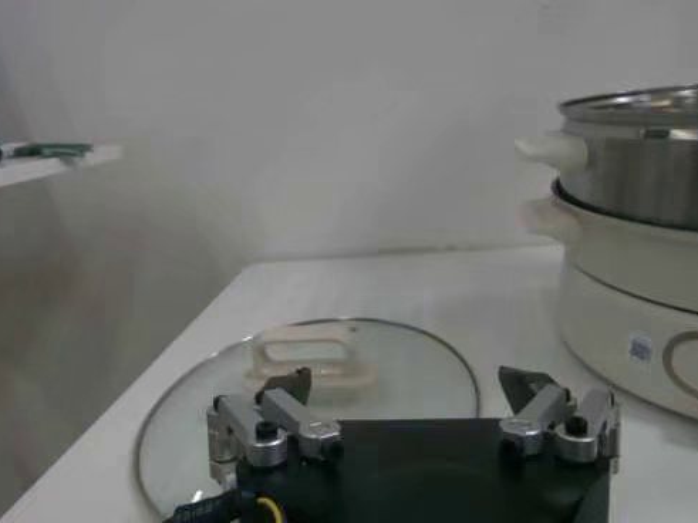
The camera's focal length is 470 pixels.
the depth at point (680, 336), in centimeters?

29.5cm

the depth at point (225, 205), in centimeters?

75.4cm

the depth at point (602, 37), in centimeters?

58.0cm

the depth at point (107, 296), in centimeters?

84.7cm

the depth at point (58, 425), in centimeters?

97.7cm

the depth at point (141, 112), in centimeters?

72.3cm

